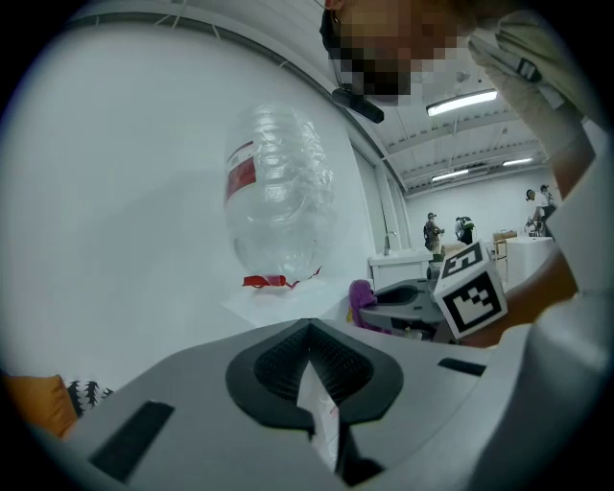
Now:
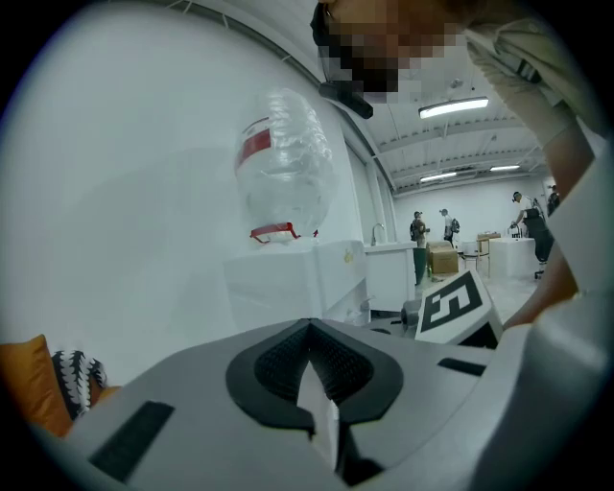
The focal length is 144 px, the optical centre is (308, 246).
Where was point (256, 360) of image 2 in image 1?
on the gripper
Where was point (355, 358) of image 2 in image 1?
on the gripper
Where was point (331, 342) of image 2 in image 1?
on the gripper
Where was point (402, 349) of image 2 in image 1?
on the gripper
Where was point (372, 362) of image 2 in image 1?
on the gripper
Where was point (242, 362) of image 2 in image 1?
on the gripper
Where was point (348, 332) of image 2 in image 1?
on the gripper
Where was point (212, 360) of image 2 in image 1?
on the gripper
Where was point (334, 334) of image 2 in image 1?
on the gripper
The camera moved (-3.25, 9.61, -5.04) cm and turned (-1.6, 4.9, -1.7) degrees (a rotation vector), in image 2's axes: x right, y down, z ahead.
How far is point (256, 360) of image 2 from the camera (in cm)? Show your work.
In image 1: it moves with the camera, so can't triangulate
Estimated depth ≈ 5.2 cm
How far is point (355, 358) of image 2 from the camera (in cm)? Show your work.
In image 1: it moves with the camera, so can't triangulate
Estimated depth ≈ 5.9 cm
